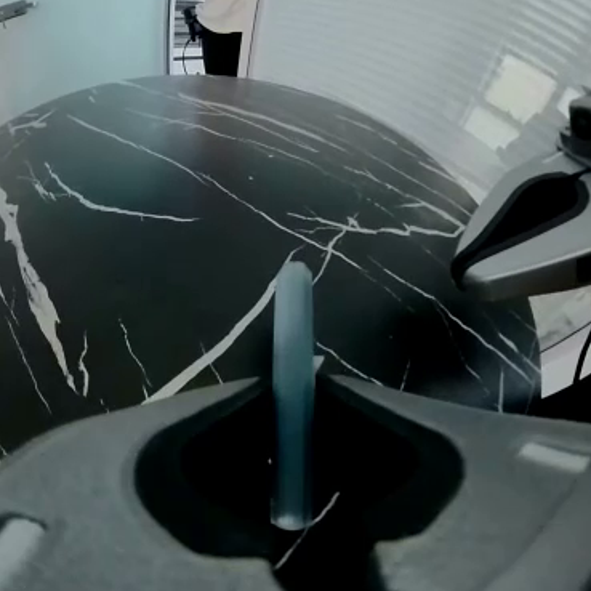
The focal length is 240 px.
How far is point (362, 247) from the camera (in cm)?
20.1
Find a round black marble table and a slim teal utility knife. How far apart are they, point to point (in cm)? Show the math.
Round black marble table: at (104, 257), depth ≈ 14.1 cm
Slim teal utility knife: at (290, 338), depth ≈ 9.3 cm
Difference across the image ≈ 13.1 cm
Depth difference = 14.1 − 9.3 = 4.8 cm
Distance = √(difference across the image² + depth difference²) = √(13.1² + 4.8²) = 14.0 cm
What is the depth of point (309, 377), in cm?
8.9
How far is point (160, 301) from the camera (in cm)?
13.2
